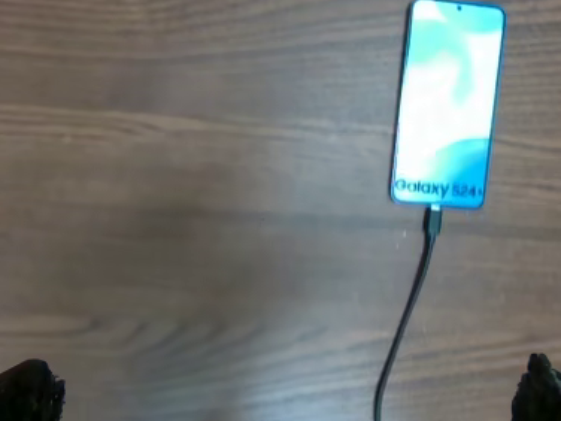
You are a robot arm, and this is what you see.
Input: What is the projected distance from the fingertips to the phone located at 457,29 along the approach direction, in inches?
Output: 12.8 in
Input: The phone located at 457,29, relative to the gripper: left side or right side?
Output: right
